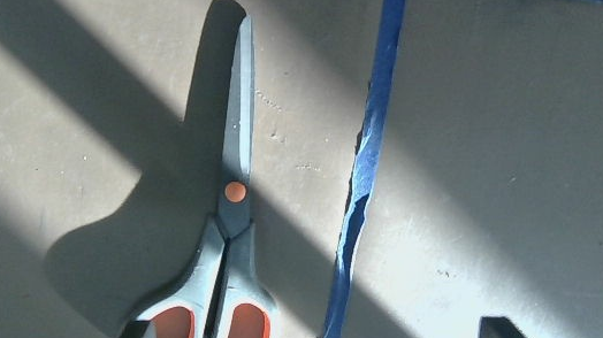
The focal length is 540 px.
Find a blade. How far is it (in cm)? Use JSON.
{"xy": [234, 206], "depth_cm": 25.8}
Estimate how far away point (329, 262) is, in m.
0.269
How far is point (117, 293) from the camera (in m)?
0.271
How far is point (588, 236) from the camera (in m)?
0.267
